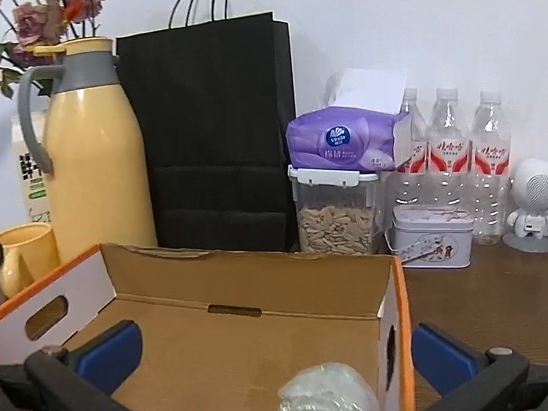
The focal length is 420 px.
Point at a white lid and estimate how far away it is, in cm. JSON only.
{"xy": [337, 178], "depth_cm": 48.8}
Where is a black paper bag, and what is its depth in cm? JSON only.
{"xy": [210, 90], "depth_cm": 52.9}
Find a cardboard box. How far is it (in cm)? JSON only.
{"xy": [228, 326], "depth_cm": 40.8}
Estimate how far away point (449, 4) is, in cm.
51.3
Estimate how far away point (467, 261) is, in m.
0.502
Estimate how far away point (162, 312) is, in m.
0.435
